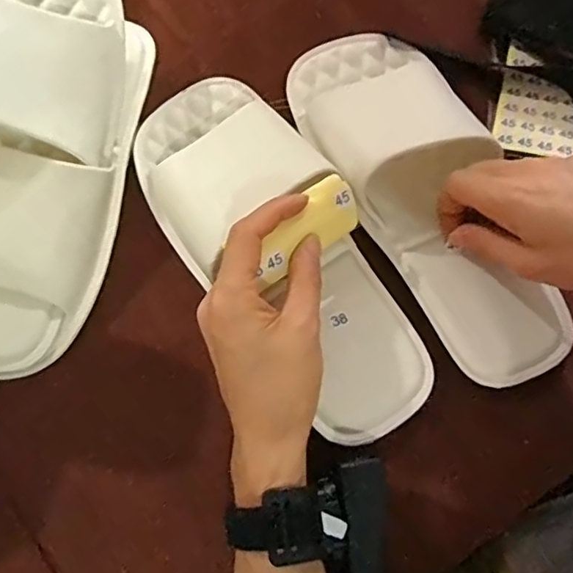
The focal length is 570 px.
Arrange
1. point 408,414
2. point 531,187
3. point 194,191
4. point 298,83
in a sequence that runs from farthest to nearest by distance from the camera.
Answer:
1. point 298,83
2. point 194,191
3. point 408,414
4. point 531,187

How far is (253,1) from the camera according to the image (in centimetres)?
45.3

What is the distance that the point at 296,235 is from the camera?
32.7 cm

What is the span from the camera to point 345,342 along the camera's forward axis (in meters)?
0.361

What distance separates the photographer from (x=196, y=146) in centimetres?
39.7

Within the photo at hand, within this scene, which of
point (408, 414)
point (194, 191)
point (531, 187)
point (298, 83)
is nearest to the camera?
point (531, 187)

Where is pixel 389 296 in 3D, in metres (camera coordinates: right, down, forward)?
(0.068, 0.006, 0.372)

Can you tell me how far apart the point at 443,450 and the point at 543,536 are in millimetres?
100

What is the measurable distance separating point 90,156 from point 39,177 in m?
0.034

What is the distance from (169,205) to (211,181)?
3.3 centimetres

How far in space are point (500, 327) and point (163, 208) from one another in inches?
9.31

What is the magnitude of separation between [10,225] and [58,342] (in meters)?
0.078

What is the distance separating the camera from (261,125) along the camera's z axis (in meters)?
0.389

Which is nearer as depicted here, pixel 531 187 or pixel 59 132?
pixel 531 187

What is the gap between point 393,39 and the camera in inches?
16.73

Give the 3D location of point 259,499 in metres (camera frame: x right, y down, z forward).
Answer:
(-0.014, 0.108, 0.288)

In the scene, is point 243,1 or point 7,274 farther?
point 243,1

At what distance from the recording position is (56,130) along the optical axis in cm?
34.9

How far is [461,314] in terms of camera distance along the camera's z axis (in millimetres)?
369

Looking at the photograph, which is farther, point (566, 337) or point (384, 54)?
point (384, 54)

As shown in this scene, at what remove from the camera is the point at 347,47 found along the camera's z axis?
424 millimetres

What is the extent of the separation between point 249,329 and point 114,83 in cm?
19.8

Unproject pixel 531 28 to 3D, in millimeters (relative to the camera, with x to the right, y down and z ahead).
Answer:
(186, -195, 430)
